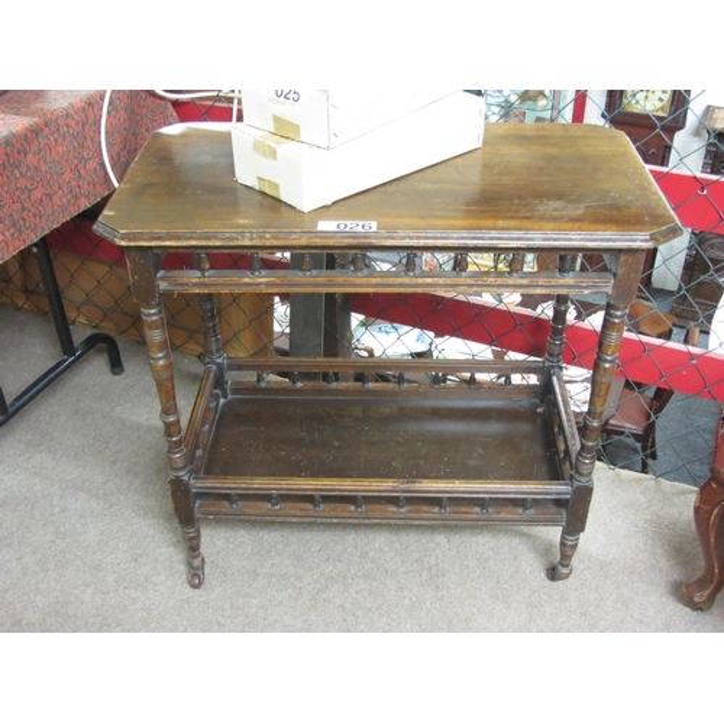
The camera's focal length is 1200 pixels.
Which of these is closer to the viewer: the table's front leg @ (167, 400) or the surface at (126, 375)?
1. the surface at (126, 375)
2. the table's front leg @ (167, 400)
2
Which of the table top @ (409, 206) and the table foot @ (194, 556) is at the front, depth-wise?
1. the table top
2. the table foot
1
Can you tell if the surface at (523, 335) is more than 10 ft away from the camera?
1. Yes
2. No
2
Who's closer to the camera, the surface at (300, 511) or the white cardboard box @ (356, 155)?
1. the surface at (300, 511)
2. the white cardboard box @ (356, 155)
2
